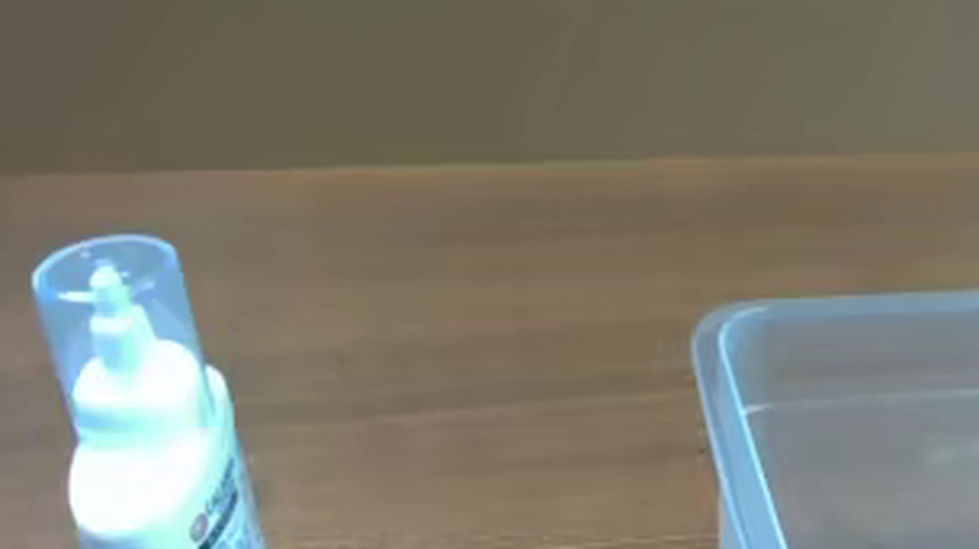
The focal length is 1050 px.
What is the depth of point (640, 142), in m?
0.618
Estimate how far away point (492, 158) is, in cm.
61.0
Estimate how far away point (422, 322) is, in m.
0.462
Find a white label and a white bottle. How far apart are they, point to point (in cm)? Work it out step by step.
White label: pixel (229, 524), depth ≈ 25.0 cm
White bottle: pixel (155, 476), depth ≈ 22.9 cm
Difference across the image ≈ 1.7 cm
Depth difference = 25.0 − 22.9 = 2.1 cm
Distance = √(difference across the image² + depth difference²) = √(1.7² + 2.1²) = 2.7 cm
